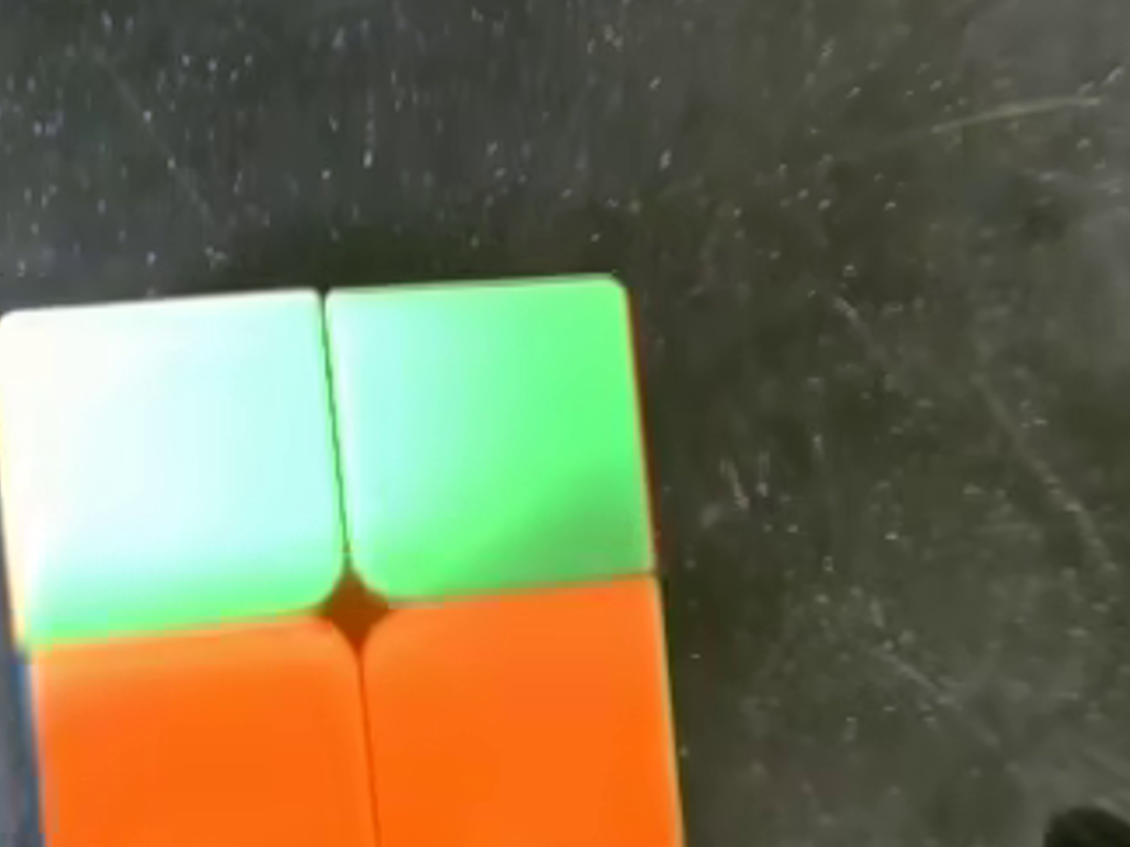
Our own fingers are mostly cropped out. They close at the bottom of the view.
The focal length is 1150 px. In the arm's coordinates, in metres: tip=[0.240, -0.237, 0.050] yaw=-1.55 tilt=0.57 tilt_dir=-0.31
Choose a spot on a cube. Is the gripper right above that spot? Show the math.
Cube: at (334, 628)
Spot straight below the gripper: (497, 817)
Offset right in the image ≈ -0.015 m
Offset up in the image ≈ 0.017 m
Image right, in the arm's axes = (cos(yaw), sin(yaw)) = (cos(-1.55), sin(-1.55)) = (0.021, -1.000)
Image up, in the arm's axes = (-sin(yaw), cos(yaw)) = (1.000, 0.021)
Move = offset right × image right + offset up × image up = -0.015 × (0.021, -1.000) + 0.017 × (1.000, 0.021) = (0.017, 0.015) m
Target = tip + move = (0.240, -0.237) + (0.017, 0.015) = (0.257, -0.222) m
Length of the move = √(0.017² + 0.015²) = 0.023 m
Lined up (within 0.02 m)? 0.023 ≥ 0.02, so no
